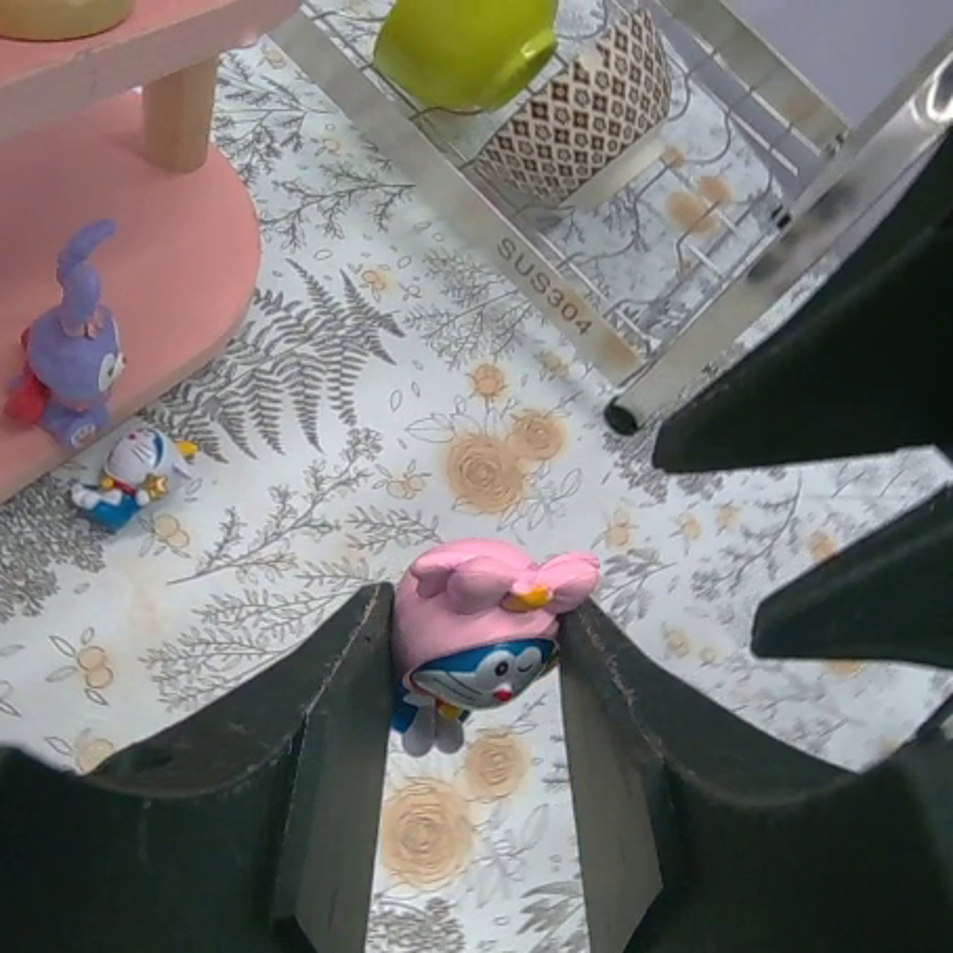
Q: What would the patterned bowl at (580, 137) measure tip to tip?
A: about 10 cm
Q: Roughly how far is the pink hat at (473, 593) from the patterned bowl at (580, 137) in the actual scene?
A: about 34 cm
Q: What's the actual width across the patterned bowl at (580, 137)?
A: about 7 cm
